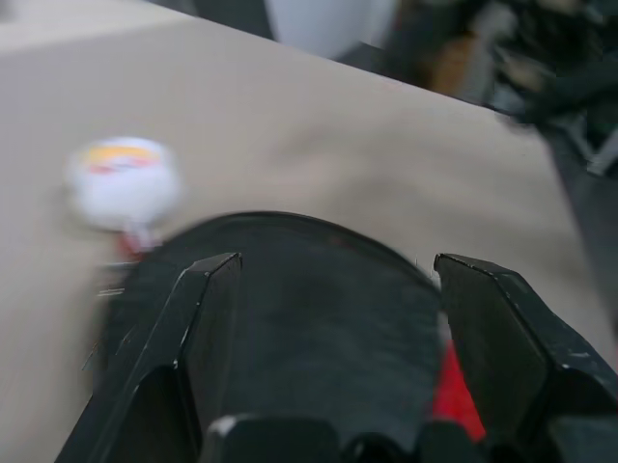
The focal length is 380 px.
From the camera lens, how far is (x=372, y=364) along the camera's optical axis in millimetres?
189

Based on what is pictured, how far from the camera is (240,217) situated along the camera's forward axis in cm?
24.8

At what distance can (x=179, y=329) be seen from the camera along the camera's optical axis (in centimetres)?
6.4

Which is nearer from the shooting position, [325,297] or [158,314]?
[158,314]

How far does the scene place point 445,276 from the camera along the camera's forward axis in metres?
0.101

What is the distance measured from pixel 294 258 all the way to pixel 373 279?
5.0 centimetres

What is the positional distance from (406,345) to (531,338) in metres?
0.144

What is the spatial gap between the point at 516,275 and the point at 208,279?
0.207 feet

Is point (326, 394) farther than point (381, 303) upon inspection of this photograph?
No

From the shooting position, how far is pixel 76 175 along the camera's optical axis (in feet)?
0.726

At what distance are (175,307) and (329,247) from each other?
182 millimetres

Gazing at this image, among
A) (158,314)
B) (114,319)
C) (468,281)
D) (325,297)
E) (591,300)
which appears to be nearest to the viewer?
(158,314)

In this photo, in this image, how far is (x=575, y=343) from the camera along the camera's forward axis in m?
0.062

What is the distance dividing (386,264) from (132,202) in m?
0.161

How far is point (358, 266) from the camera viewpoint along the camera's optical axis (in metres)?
0.240

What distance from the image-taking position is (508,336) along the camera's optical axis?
0.227 ft

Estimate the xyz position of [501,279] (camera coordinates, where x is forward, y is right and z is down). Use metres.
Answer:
(0.078, 0.039, 0.010)

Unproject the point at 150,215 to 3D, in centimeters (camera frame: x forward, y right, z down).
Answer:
(23.4, -9.7, -1.1)

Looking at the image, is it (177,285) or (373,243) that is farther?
(373,243)

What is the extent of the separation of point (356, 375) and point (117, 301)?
0.388 ft

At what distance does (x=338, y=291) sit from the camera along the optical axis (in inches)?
8.64

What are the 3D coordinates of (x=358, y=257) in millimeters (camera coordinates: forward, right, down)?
(247, 32, 16)

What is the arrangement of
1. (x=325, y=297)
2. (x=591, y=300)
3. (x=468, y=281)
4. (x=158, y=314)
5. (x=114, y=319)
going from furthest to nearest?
(x=591, y=300) > (x=325, y=297) > (x=114, y=319) > (x=468, y=281) > (x=158, y=314)
